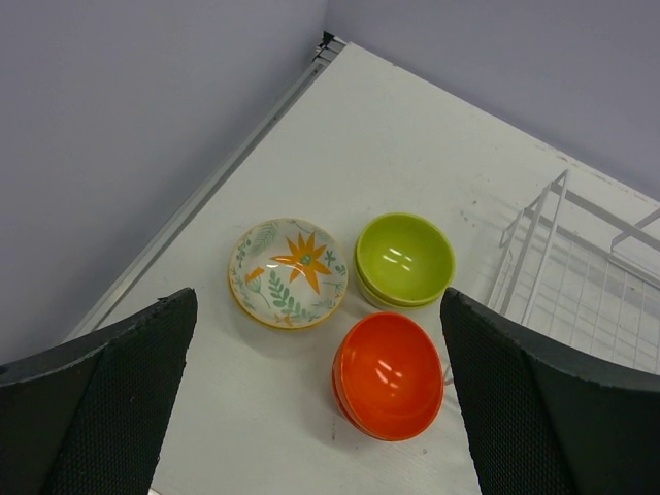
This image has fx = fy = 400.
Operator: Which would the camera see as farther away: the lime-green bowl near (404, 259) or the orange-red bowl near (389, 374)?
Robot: The lime-green bowl.
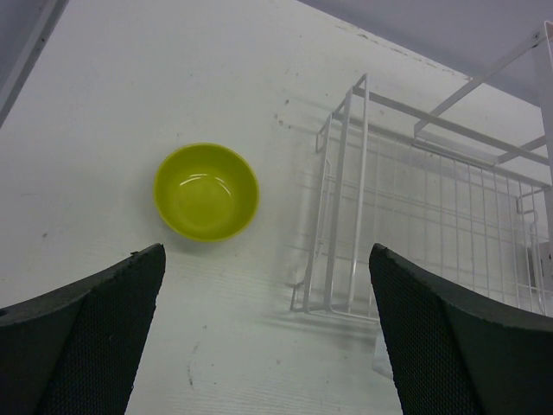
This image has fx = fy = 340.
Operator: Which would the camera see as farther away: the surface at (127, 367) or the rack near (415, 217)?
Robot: The rack near (415, 217).
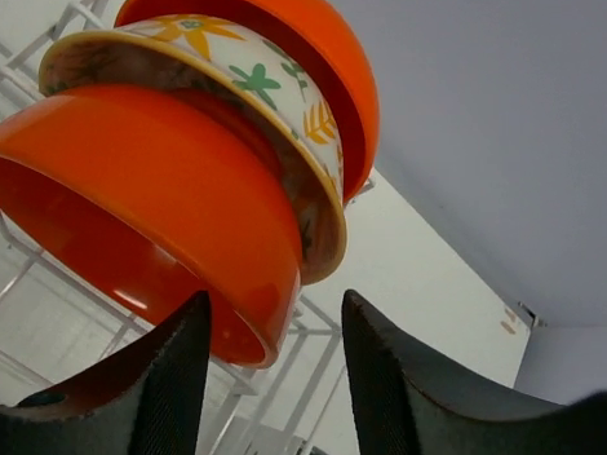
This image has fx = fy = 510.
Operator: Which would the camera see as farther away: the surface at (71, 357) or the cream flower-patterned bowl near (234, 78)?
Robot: The surface at (71, 357).
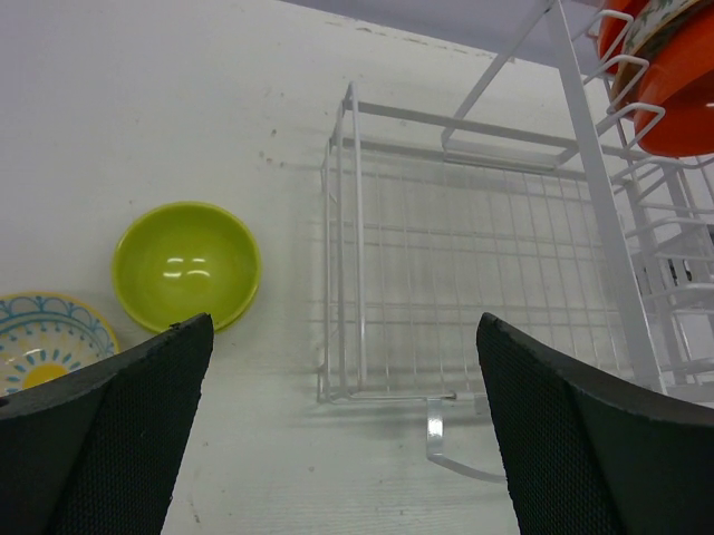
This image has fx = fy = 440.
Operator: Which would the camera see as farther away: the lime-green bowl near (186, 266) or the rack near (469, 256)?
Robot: The rack.
